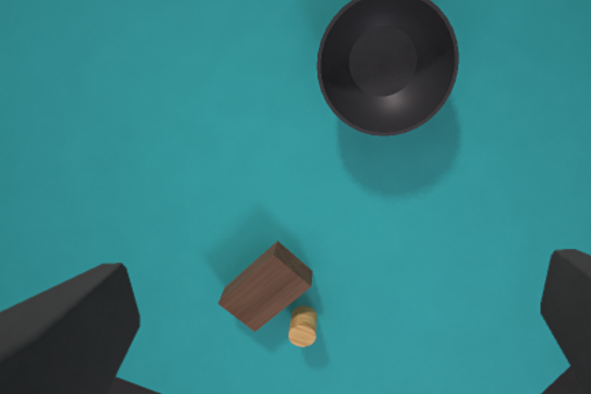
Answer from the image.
Please report the left/right offset of the block from the gripper.
Left 6.7cm
Determine if the end effector, advanced 40cm along its pointing direction, would still be short of the bowl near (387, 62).
Nope
how far left-right is the bowl relative to the hand
Right 4.7cm
how about the bowl, up or down from the gripper axis in the gripper cam?
Up
From fingertips to the cylinder, what's the distance?
Around 36.5cm
Guess how far the block is from the lens.
Around 42.1cm
How far ahead along the tool axis is point (382, 197) from the TCP?
Around 29.9cm
